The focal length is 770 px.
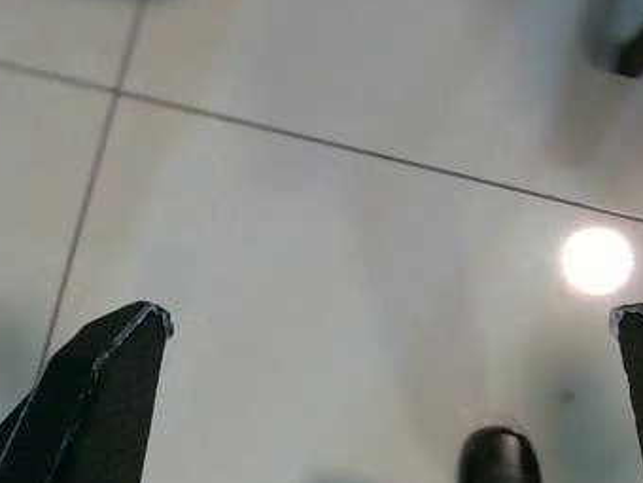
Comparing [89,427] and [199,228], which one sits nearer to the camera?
[89,427]

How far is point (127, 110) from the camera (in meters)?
0.725

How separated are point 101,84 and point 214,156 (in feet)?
0.438

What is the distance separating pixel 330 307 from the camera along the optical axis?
0.686 meters

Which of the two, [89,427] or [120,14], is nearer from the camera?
[89,427]

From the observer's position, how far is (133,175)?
2.349 ft

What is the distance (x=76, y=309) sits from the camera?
2.326ft

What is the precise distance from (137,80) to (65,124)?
80 mm

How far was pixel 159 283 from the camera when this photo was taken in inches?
27.63

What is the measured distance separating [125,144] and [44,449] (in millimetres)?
671

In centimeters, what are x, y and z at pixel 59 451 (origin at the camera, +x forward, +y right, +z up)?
(7.6, -2.6, -2.1)

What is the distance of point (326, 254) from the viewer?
2.267 feet

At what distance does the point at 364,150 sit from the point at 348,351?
18.1 cm

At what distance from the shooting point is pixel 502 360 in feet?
2.186

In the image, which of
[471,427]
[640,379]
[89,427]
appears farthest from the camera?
[471,427]

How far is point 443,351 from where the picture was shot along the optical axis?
67.2 cm

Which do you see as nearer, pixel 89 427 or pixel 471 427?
pixel 89 427

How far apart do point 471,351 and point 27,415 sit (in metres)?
0.614

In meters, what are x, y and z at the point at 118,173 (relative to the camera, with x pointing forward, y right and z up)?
(0.718, -0.189, 0.064)

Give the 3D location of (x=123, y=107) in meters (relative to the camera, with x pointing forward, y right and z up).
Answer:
(0.726, -0.186, 0.127)

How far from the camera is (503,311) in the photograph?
0.671 m

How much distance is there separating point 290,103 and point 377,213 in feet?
0.426

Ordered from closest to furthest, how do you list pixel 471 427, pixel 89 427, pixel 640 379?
pixel 89 427 < pixel 640 379 < pixel 471 427
